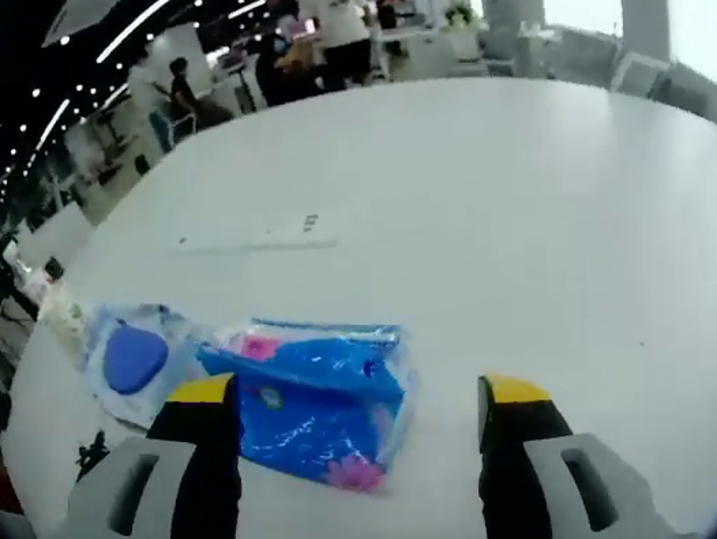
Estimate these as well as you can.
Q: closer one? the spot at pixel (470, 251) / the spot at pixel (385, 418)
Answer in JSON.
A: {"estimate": "spot at pixel (385, 418)"}
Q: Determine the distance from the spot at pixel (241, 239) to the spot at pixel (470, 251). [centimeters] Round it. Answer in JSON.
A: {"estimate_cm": 24}
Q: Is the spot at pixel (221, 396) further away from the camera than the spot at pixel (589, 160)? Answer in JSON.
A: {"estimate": false}
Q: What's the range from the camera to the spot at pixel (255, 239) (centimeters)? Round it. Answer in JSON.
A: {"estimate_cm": 30}
